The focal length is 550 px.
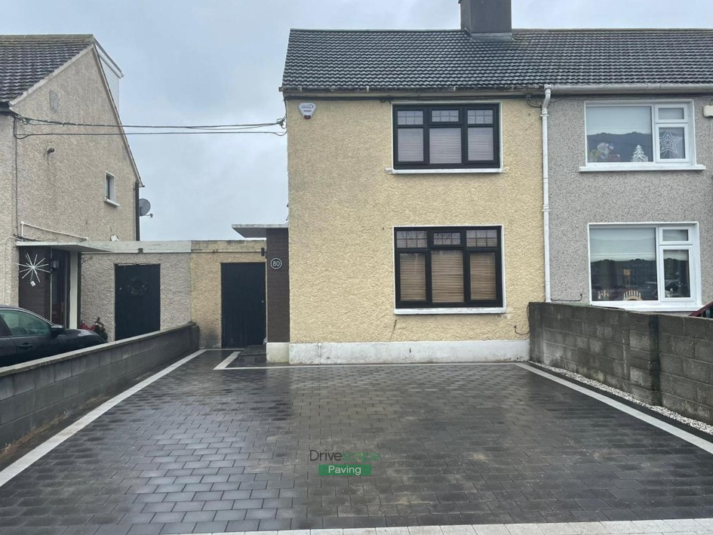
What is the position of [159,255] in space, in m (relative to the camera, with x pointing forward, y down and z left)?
(14.78, -0.32, 5.30)

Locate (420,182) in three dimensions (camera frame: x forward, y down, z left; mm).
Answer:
(11945, -1834, -1378)

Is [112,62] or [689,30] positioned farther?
[112,62]

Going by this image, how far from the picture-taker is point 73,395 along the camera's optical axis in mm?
7531

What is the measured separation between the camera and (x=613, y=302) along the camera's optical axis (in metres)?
12.0

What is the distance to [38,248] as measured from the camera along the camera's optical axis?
12717 millimetres

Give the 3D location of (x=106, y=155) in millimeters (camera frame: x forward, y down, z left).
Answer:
(18727, -3838, 8552)

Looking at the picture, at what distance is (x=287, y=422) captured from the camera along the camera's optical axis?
6906mm

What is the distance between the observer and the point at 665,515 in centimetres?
433

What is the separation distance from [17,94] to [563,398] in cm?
1325

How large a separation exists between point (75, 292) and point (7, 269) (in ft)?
6.96

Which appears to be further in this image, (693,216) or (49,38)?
(49,38)

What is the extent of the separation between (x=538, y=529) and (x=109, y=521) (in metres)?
3.26

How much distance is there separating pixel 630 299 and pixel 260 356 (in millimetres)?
8271

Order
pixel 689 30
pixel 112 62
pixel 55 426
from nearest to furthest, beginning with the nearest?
pixel 55 426, pixel 689 30, pixel 112 62

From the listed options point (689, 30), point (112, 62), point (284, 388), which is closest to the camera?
point (284, 388)

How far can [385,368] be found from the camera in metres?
10.9

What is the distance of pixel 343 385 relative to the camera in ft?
30.3

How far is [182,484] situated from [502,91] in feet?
33.6

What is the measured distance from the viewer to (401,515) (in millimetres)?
4310

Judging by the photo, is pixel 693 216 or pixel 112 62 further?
pixel 112 62

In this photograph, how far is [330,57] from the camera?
1314 cm

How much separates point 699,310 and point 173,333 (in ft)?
34.4
